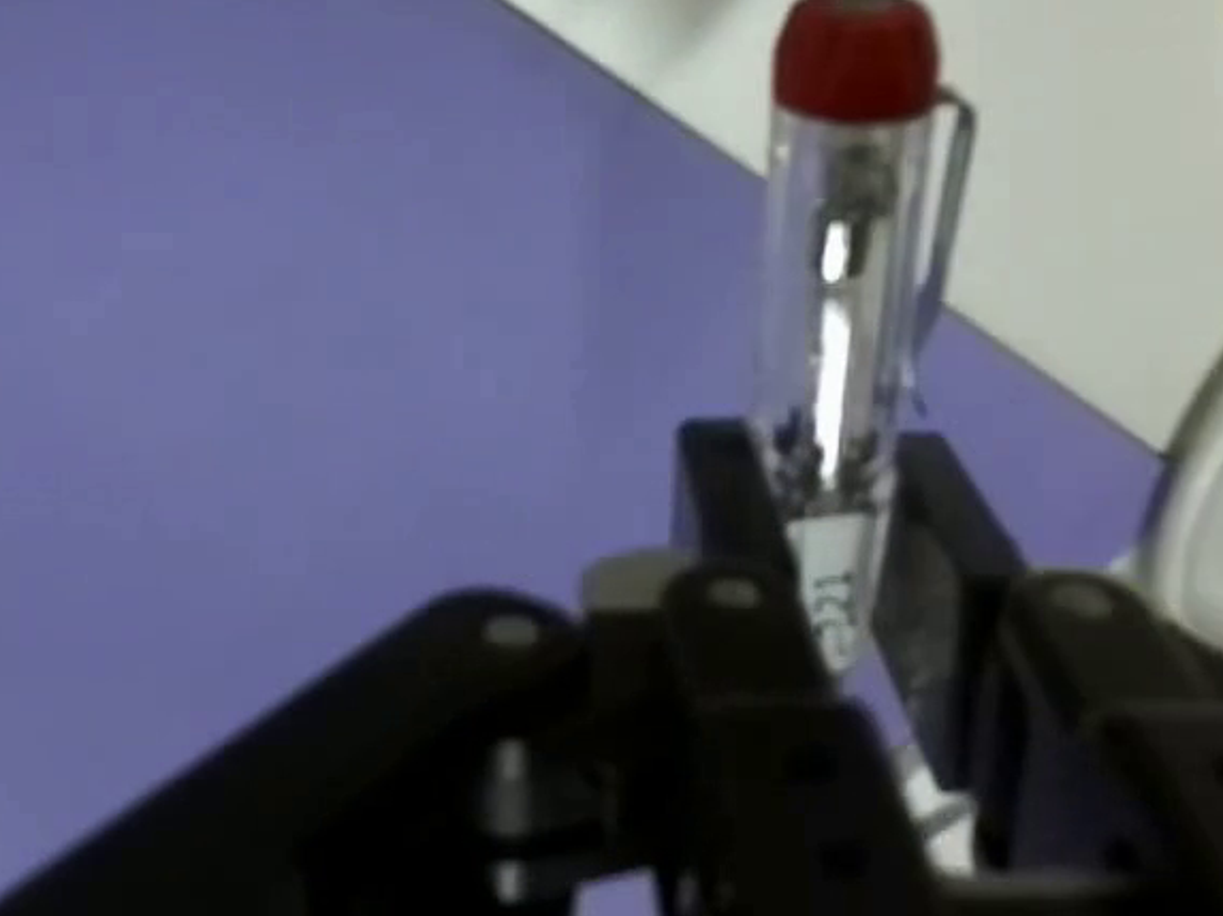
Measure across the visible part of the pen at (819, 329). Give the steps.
Real span ≈ 1.6 cm
Edges: (761, 326), (925, 336)
Apparent span = √((925 − 761)² + (336 − 326)²) = 164 px
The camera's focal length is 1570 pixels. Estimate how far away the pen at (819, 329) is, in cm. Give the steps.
Depth = focal length × real span / apparent span = 1570 × 1.6 / 164 = 15.3 cm
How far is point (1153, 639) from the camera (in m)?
0.123
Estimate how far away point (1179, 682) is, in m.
0.117
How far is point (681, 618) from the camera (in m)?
0.125
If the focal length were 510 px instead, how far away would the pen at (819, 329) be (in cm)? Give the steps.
Depth = focal length × real span / apparent span = 510 × 1.6 / 164 = 5.0 cm
